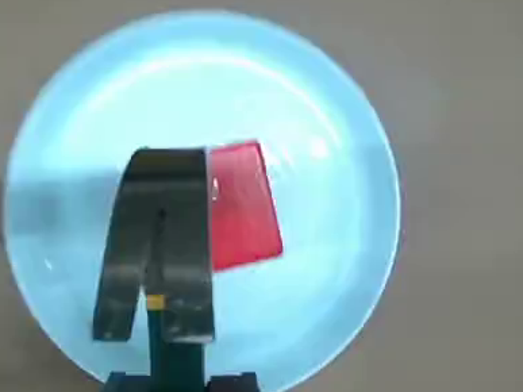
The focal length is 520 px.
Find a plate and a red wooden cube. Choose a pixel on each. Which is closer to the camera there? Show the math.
Plate: pixel (320, 284), depth ≈ 27.4 cm
Red wooden cube: pixel (242, 206), depth ≈ 21.9 cm
Comparison: 21.9 < 27.4
Closer to the camera: red wooden cube
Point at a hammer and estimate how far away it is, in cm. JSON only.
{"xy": [179, 365], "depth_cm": 12.3}
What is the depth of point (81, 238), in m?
0.259
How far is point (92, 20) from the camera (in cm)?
25.5
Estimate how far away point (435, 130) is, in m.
0.276
